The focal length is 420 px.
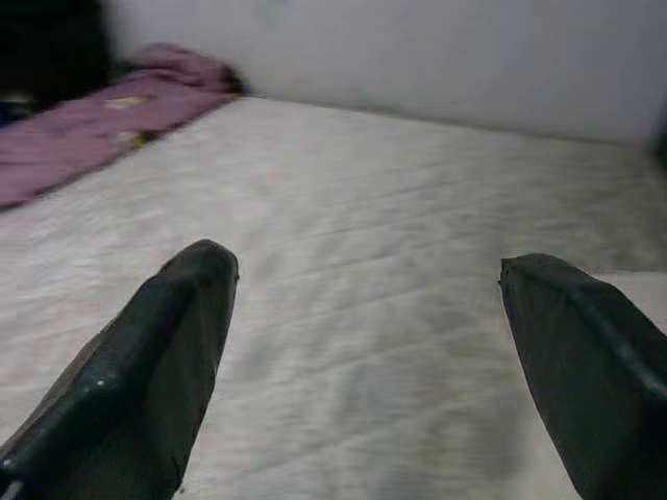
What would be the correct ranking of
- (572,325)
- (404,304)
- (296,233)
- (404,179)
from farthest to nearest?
(404,179), (296,233), (404,304), (572,325)

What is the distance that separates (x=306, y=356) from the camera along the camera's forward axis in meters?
0.573

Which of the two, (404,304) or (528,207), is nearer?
(404,304)

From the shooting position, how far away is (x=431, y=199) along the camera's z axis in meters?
0.904

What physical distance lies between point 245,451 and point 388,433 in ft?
0.529

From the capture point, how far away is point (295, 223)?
2.723 ft

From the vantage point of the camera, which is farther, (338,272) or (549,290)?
(338,272)

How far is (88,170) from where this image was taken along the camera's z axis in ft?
3.303

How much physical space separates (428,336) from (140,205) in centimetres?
64.3

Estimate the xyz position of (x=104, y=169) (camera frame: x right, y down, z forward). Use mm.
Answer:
(-550, -187, 1024)

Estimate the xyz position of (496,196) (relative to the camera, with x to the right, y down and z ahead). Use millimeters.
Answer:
(352, -108, 912)

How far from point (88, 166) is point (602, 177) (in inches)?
47.28

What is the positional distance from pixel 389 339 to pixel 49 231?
2.232 feet

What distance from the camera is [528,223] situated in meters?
0.839

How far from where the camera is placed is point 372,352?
22.81 inches

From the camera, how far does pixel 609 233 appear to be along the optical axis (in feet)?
2.672

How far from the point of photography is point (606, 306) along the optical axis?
0.069 meters

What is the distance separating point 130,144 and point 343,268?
2.409ft

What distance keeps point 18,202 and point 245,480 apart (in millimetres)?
800

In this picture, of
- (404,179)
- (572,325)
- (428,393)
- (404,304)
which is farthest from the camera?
(404,179)

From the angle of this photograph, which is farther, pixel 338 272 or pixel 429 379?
pixel 338 272

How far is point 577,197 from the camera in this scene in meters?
0.910

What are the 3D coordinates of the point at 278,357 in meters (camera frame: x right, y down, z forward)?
(-0.072, 0.149, 0.570)
